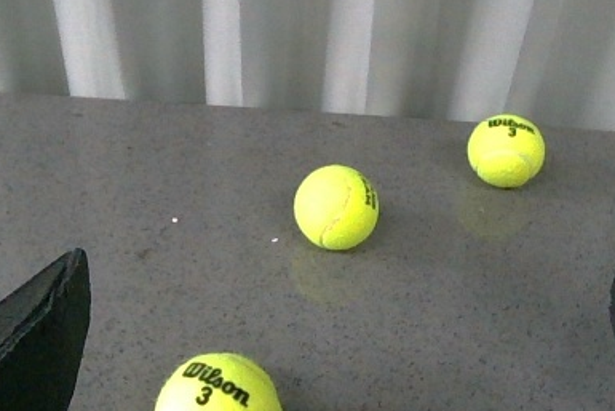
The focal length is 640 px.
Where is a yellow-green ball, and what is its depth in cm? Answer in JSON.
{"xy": [505, 143], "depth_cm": 57.4}
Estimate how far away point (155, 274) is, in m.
0.479
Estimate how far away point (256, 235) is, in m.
0.525
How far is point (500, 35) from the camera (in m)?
0.656
